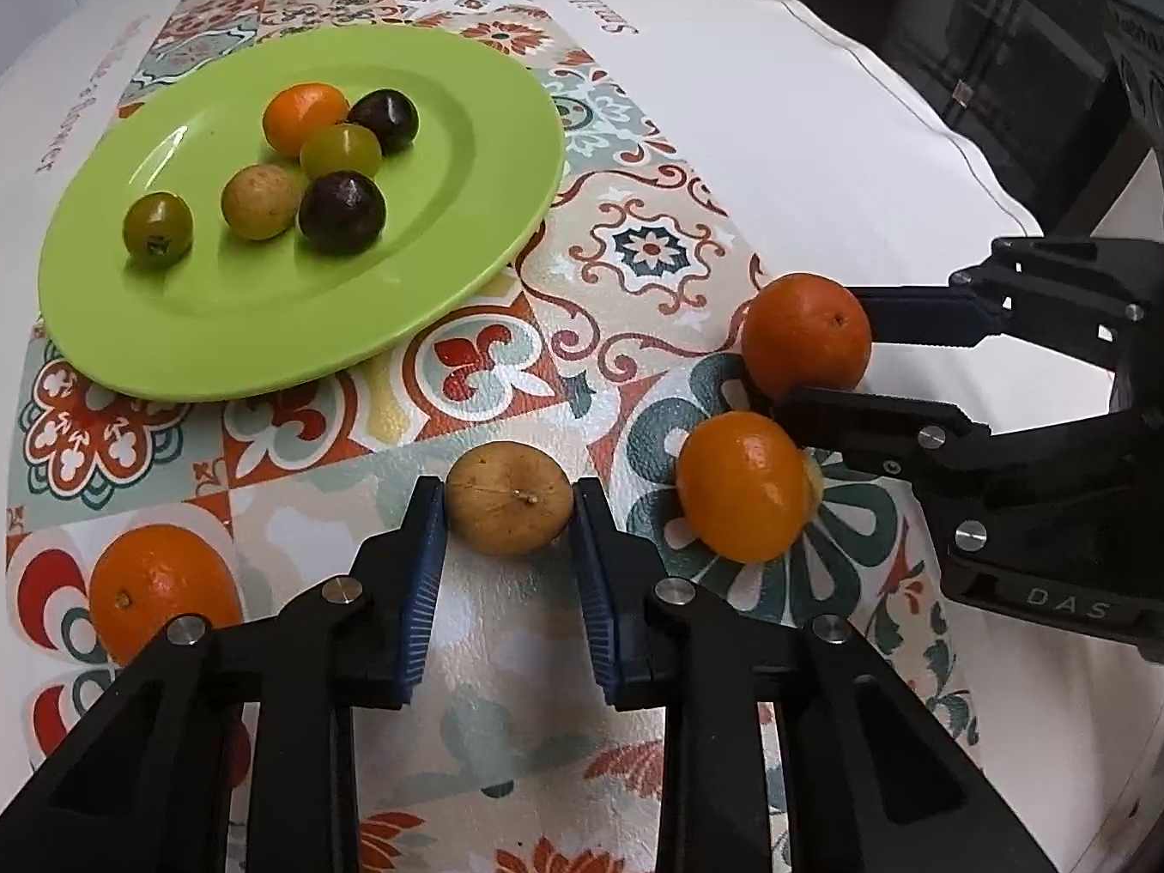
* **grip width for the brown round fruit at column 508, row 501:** 2.8 cm
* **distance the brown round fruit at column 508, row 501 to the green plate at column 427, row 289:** 6.4 cm
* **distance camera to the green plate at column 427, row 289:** 14.3 cm
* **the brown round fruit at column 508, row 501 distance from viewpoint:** 10.8 cm
